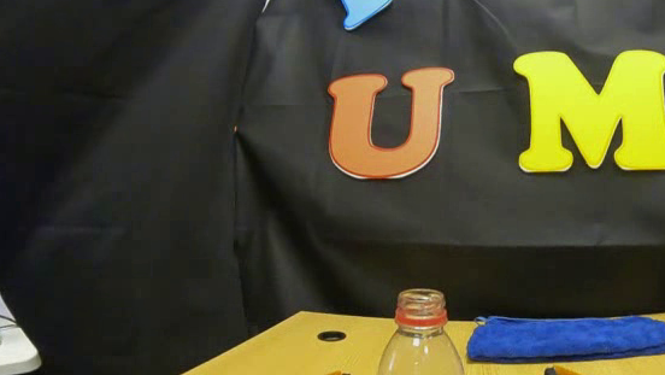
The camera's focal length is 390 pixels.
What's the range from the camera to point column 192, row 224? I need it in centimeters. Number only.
84.7

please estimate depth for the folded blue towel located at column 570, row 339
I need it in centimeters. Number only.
44.0

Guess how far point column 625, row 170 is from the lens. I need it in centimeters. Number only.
58.0

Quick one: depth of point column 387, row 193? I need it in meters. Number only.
0.775

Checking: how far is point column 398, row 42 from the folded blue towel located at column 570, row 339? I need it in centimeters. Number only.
76.9

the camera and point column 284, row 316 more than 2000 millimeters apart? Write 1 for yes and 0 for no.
0

